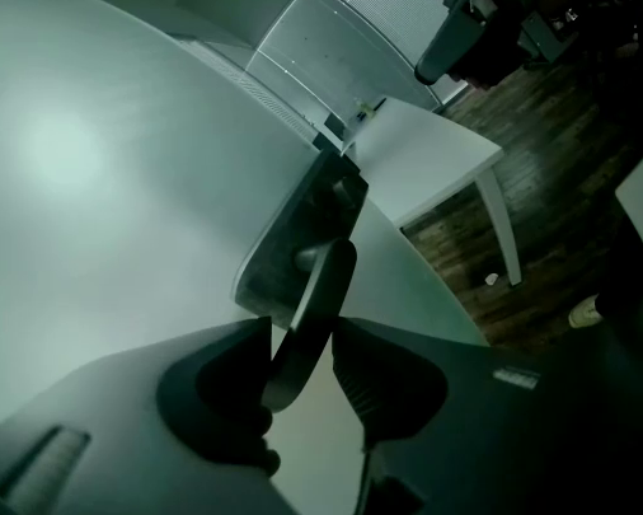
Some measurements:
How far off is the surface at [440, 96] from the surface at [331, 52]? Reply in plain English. distance from the surface at [331, 52] to the surface at [440, 96] is roughly 1391 mm
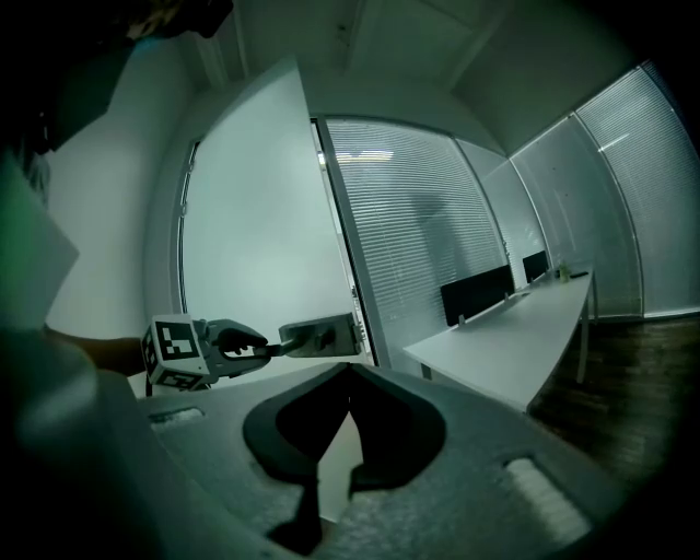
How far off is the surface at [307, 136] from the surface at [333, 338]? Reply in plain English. distance from the surface at [333, 338] to the surface at [307, 136] is roughly 1131 mm
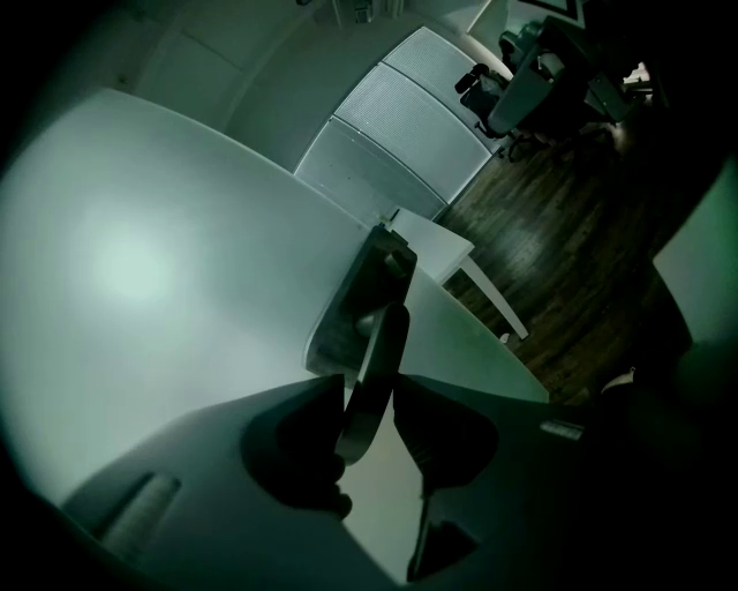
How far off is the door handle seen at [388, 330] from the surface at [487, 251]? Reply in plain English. distance from the surface at [487, 251] to the door handle seen at [388, 330] is roughly 1635 mm
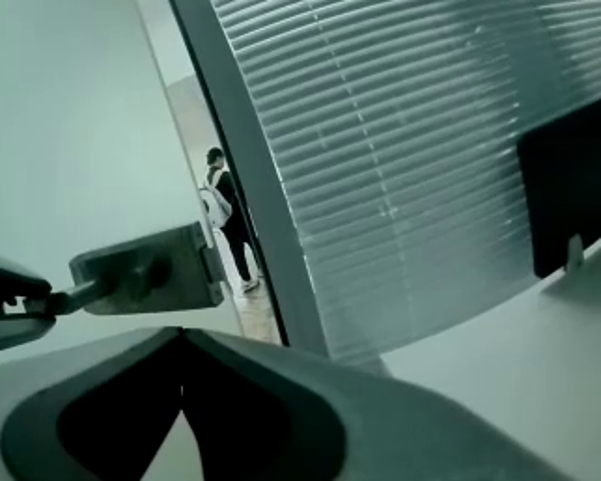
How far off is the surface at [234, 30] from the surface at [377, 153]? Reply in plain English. distance from the surface at [377, 153] to the surface at [234, 30] is roughly 288 mm
